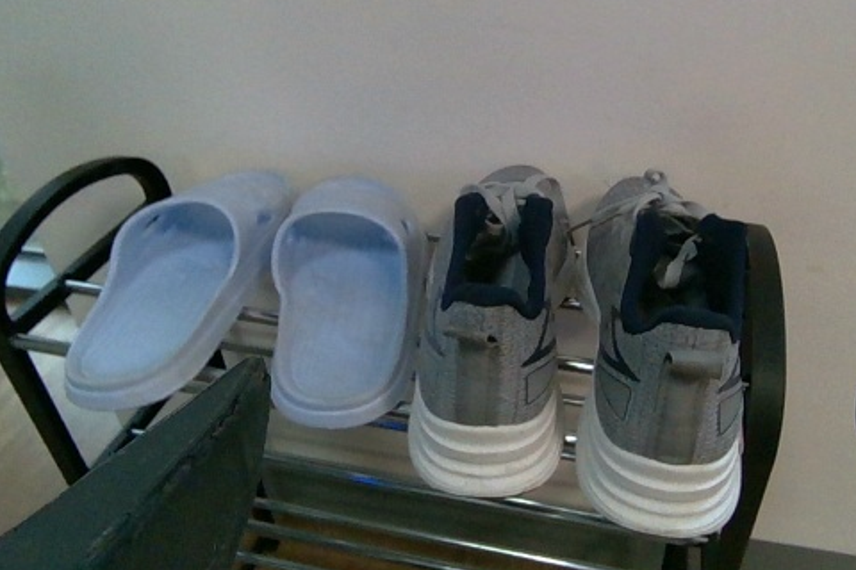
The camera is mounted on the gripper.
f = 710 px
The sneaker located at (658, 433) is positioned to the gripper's right.
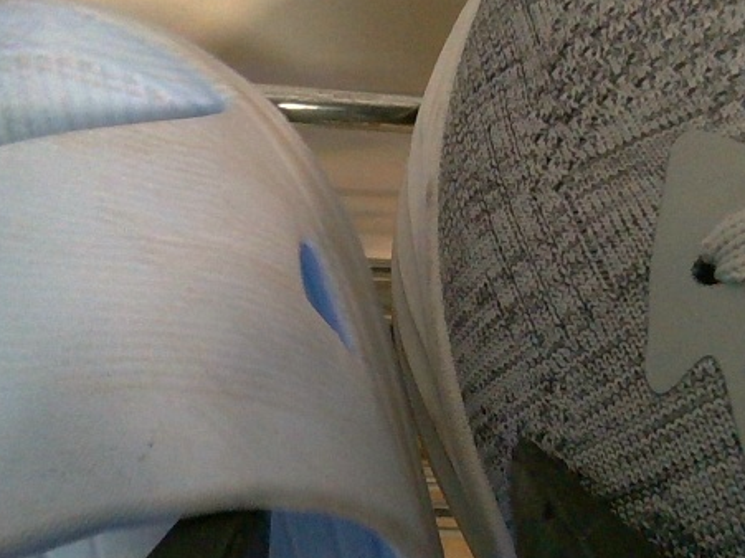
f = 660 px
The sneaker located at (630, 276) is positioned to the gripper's right.
